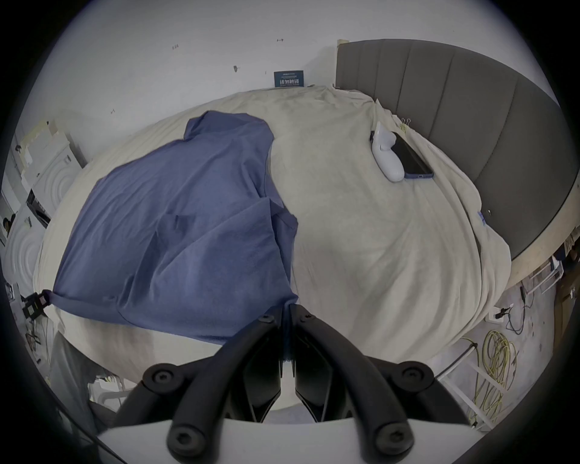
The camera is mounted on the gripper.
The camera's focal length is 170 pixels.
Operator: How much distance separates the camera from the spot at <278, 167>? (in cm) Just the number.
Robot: 27.0
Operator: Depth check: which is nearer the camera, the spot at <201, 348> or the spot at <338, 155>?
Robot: spot at <201, 348>
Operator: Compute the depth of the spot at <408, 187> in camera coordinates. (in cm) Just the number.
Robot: 23.1
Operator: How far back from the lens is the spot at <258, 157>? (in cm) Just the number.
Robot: 27.4
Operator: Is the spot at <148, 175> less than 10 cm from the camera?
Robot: No
